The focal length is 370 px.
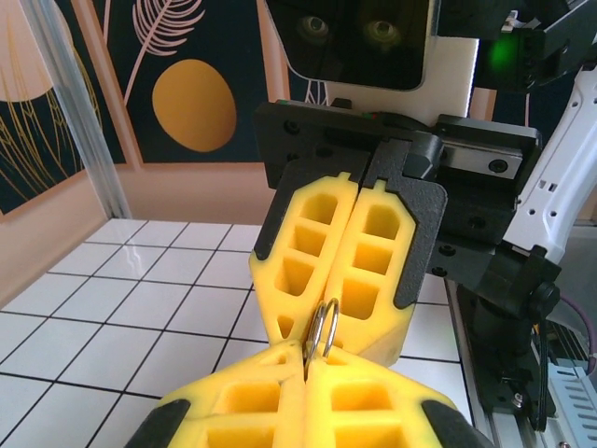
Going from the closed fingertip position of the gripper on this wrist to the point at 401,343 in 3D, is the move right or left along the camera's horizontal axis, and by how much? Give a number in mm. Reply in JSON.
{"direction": "right", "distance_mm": 30}

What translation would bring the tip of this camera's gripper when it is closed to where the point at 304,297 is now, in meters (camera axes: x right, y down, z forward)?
(0.001, -0.013, 0.014)

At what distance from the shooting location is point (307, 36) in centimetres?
10.8

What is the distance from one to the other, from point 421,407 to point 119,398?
0.476 metres

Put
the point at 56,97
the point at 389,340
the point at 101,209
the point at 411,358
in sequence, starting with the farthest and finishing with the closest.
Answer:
the point at 101,209 > the point at 56,97 > the point at 411,358 > the point at 389,340

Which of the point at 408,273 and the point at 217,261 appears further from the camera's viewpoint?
the point at 217,261

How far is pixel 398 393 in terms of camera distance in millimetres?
66

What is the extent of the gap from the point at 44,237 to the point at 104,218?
16.4 cm

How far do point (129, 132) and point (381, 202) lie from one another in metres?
0.800

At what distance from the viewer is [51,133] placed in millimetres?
728

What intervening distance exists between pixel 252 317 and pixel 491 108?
1.685 feet

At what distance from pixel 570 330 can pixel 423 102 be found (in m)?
0.489

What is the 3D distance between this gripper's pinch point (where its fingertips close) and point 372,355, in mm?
23

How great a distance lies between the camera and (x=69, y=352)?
1.660 feet

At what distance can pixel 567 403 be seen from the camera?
0.390 meters

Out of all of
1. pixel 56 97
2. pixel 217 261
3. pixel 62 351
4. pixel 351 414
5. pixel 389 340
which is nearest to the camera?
pixel 351 414

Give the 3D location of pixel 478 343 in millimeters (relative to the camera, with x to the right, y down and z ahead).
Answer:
(222, 143, 448)

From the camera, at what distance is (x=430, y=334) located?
0.484m

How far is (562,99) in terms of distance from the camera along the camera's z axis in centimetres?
58.2

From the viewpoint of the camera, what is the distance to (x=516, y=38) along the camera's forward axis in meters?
0.188

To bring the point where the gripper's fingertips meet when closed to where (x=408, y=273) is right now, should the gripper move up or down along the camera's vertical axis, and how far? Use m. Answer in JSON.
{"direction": "up", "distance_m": 0.021}

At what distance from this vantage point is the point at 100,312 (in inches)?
22.44

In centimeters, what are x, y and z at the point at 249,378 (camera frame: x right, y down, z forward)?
(-0.9, 3.0, 7.2)

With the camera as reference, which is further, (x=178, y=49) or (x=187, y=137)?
(x=187, y=137)

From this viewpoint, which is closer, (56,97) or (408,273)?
(408,273)

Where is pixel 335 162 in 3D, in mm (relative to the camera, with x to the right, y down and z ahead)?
(13, -22, 126)

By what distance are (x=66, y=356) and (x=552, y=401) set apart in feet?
1.957
